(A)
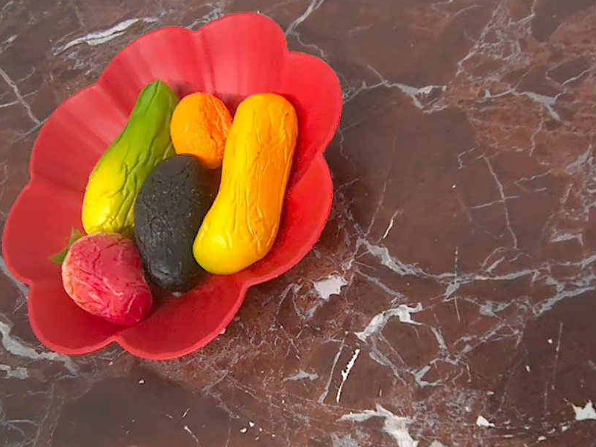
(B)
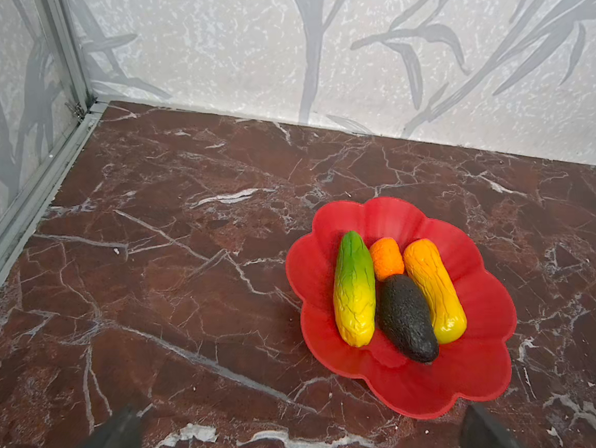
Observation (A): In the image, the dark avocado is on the left.
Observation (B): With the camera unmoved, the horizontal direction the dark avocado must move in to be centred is left.
